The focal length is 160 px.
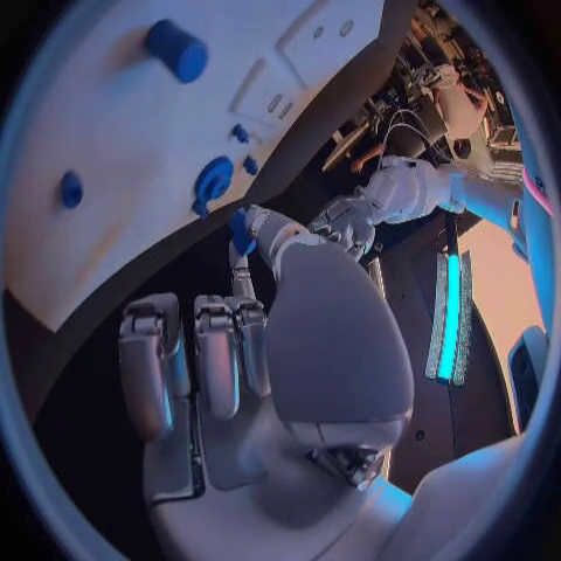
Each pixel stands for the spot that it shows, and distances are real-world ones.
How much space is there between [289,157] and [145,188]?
37.9 cm

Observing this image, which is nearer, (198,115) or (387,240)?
(198,115)

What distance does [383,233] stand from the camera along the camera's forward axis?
2372 millimetres

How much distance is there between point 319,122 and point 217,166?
1.023 ft

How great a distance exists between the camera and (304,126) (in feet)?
0.934

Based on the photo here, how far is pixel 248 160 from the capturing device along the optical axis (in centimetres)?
22.7

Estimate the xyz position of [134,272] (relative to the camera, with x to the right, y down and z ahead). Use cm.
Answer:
(-22.5, -0.9, 19.2)

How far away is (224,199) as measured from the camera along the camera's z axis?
0.285m

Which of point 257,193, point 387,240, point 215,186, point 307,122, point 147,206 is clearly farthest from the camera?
point 387,240

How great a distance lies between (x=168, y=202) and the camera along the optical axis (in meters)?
0.155

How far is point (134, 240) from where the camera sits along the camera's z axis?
14.0 centimetres

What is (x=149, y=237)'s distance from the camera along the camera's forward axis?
16.4cm

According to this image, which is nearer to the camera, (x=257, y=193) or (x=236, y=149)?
(x=236, y=149)

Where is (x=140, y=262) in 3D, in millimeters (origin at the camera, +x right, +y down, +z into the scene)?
(-210, -21, 191)

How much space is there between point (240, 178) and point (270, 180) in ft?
0.654

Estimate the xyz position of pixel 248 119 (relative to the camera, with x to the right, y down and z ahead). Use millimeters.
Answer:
(-33, -155, 152)

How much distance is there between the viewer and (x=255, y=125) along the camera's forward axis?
17.2 centimetres

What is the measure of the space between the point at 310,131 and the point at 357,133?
130.0cm

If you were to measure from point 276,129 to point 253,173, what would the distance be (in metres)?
0.074

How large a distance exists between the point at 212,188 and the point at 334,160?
67.19 inches

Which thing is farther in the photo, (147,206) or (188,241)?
(188,241)

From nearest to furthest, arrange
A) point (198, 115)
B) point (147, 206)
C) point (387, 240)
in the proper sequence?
point (198, 115) < point (147, 206) < point (387, 240)

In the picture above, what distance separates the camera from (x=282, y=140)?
0.274 metres
